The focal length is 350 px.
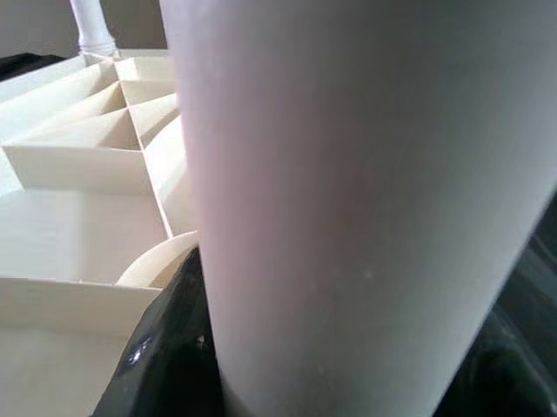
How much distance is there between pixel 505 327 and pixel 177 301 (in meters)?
0.057

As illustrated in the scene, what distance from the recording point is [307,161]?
0.146ft

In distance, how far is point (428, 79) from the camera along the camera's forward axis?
1.54 inches

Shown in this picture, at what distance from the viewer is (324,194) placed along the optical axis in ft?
0.152

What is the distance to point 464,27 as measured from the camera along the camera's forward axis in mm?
37

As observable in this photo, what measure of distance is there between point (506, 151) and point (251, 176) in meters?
0.033

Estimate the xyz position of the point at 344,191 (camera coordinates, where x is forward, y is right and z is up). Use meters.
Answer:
(0.046, 0.008, 0.002)

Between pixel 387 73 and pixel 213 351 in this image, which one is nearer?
pixel 387 73

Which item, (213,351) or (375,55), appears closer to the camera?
(375,55)

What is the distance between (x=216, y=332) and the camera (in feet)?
0.196

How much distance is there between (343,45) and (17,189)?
289 mm

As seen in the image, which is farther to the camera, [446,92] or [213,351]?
[213,351]

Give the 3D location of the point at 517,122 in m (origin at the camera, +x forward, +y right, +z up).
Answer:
(0.043, 0.029, 0.010)

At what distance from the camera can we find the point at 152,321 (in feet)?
0.199

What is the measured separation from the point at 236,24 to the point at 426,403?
0.065 m

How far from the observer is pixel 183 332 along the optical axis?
0.191ft

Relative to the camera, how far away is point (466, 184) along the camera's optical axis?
0.150 ft

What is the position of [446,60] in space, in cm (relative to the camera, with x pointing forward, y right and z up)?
(3.8, 1.8, 1.6)

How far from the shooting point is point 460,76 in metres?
0.039

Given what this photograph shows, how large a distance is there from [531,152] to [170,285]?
6.1 cm
